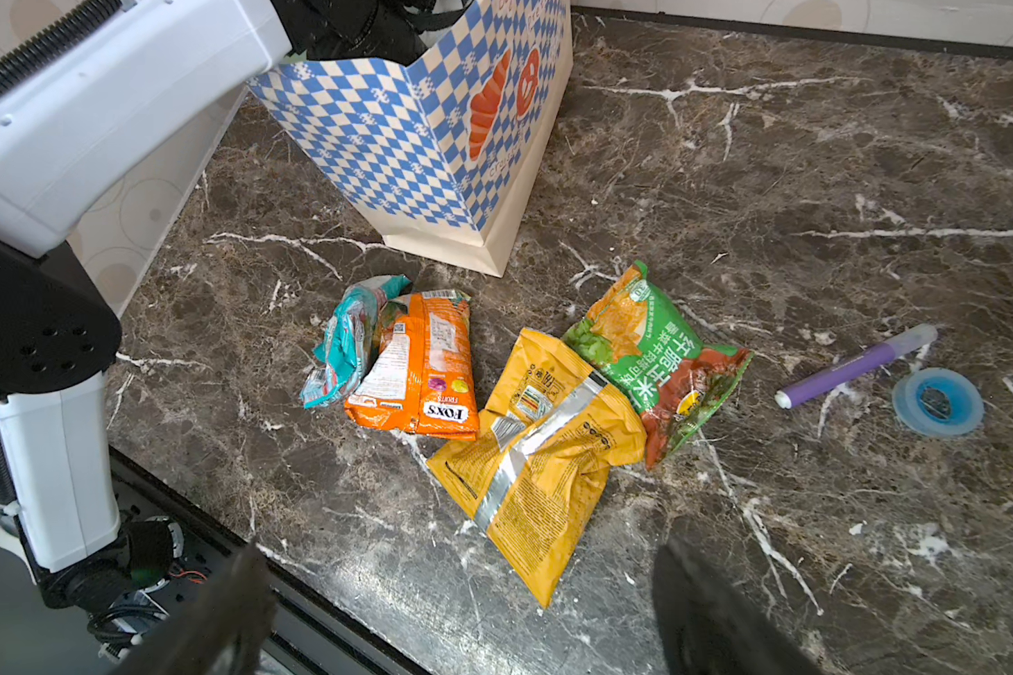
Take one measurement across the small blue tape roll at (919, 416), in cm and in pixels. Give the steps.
Physical size ≈ 5.1 cm
Edge pixels: (938, 368), (938, 436)
Apparent size = 436 − 368 = 68 px
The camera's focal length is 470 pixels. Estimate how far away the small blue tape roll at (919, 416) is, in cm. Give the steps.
Distance from the camera = focal length × physical size / apparent size = 470 × 5.1 / 68 = 35.2 cm
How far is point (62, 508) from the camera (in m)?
0.346
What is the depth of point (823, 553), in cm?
37.2
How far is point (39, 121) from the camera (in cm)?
21.6
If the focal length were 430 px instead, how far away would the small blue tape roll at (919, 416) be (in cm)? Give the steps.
Distance from the camera = focal length × physical size / apparent size = 430 × 5.1 / 68 = 32.2 cm
